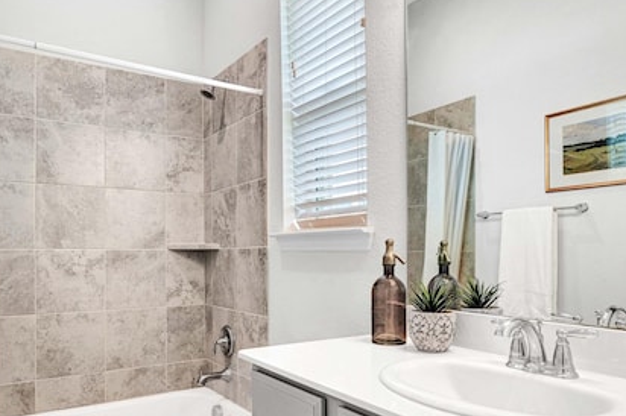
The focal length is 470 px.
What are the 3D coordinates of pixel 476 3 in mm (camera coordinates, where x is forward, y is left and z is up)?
(1403, -456, 566)

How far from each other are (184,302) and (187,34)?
163cm

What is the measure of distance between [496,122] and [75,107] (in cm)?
213

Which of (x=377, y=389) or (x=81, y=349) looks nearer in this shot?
(x=377, y=389)

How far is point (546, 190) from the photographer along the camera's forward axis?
1.18 m

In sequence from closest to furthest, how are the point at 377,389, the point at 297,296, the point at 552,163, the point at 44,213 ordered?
the point at 377,389, the point at 552,163, the point at 297,296, the point at 44,213

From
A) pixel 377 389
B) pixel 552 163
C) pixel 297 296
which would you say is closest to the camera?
pixel 377 389

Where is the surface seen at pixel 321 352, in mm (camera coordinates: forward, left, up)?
(1269, -22, -400)

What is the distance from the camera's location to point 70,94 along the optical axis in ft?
8.21

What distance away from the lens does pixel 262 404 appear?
1193 mm

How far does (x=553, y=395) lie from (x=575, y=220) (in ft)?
1.32

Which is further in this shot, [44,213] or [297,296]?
[44,213]

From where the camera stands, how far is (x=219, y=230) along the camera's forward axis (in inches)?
106

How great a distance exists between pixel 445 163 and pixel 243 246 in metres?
1.29

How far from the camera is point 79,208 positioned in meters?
2.47

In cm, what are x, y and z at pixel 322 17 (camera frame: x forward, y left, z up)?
(199, -4, 76)

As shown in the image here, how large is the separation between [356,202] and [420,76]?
495 mm

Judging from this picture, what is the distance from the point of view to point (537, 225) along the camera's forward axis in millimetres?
1187

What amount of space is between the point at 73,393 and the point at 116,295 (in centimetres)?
55

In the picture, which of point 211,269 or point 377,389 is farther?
point 211,269

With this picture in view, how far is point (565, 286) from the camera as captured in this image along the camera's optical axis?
1114 mm

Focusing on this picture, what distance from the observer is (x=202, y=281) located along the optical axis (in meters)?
2.79

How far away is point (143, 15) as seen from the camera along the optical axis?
2848mm
